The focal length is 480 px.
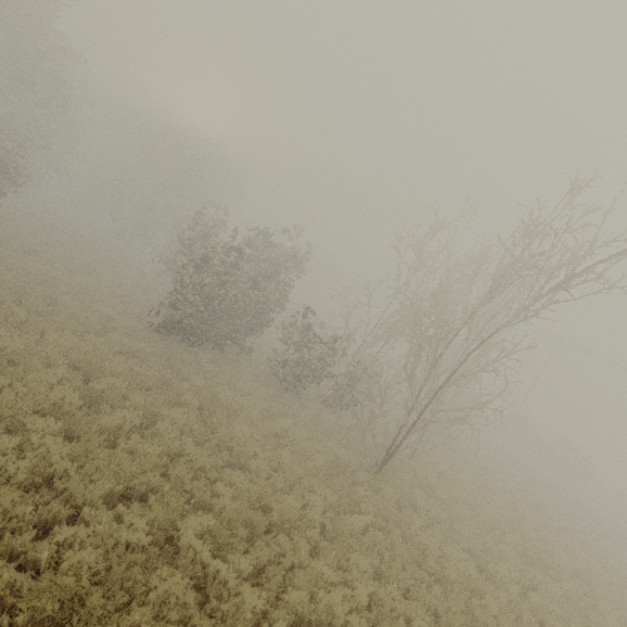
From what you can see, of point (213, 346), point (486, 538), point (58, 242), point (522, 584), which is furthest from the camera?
point (58, 242)

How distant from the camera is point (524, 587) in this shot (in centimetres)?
1219

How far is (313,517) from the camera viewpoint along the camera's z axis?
10231mm

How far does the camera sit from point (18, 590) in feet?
18.1

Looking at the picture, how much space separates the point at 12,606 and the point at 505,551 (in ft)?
43.1

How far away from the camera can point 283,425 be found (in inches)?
611

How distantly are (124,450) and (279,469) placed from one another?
3773 mm

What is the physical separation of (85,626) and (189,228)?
2256 cm

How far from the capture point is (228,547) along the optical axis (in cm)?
756

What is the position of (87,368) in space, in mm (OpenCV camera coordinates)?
(-5750, 1489, 12572)

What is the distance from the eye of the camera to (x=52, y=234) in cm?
3400

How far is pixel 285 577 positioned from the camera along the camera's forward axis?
796 centimetres

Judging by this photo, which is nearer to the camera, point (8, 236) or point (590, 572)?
point (590, 572)

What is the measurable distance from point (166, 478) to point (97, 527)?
8.84 ft

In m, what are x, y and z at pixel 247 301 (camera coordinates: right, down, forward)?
(-2.92, -0.42, 22.23)

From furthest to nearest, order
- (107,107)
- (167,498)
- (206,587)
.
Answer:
(107,107)
(167,498)
(206,587)

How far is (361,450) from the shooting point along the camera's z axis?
17.4m

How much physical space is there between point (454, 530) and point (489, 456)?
17309 mm

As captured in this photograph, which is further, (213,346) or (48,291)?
(213,346)

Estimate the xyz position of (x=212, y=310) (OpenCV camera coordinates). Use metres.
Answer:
(-4.23, -0.01, 20.75)

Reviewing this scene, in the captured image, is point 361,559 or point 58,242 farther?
point 58,242
